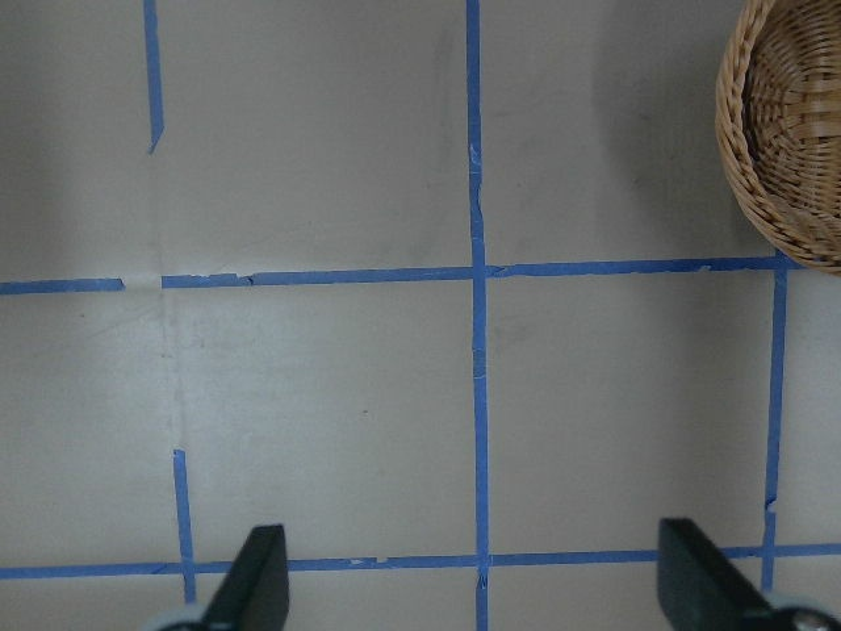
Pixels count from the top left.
Work out how far the gripper fingertips are from the basket at (x=778, y=91). I need it in centimeters. Digits only.
=> 44
